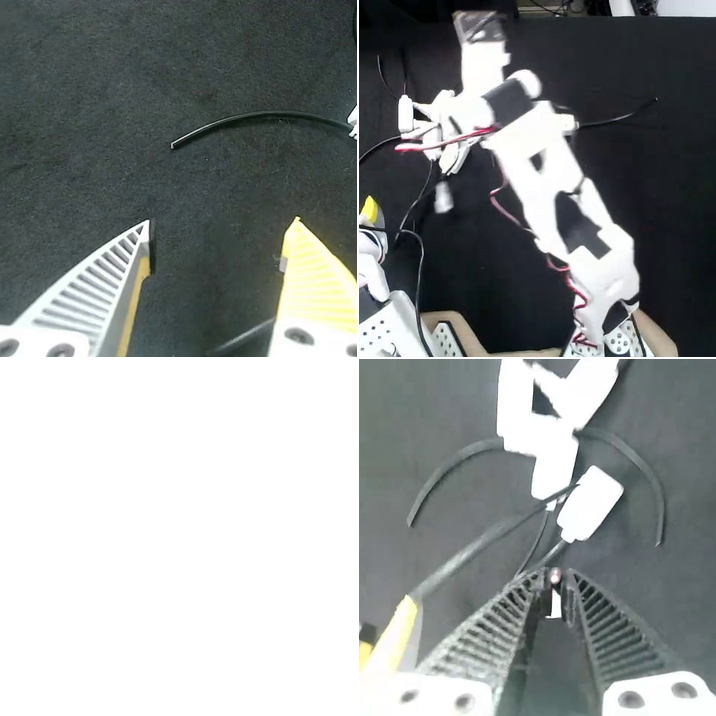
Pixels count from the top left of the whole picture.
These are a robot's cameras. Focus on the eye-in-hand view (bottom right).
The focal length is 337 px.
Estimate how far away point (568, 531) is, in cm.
26.8
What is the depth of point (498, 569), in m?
0.297
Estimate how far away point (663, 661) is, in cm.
8.6
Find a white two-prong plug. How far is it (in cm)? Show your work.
Position in the image: (588, 504)
Edge pixels: (569, 495), (603, 520)
Apparent size = sqrt((603 - 569)^2 + (520 - 495)^2) = 42 px
Physical size ≈ 3.3 cm
Distance = focal length * physical size / apparent size = 337 * 3.3 / 42 = 26.5 cm
